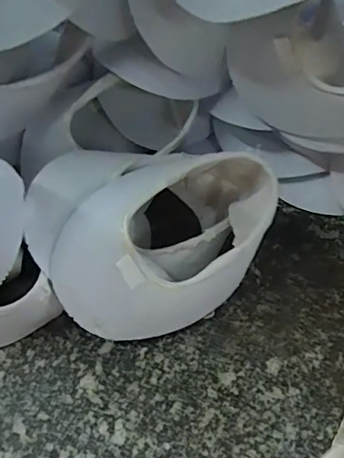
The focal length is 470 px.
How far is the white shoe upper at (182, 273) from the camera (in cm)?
34.9
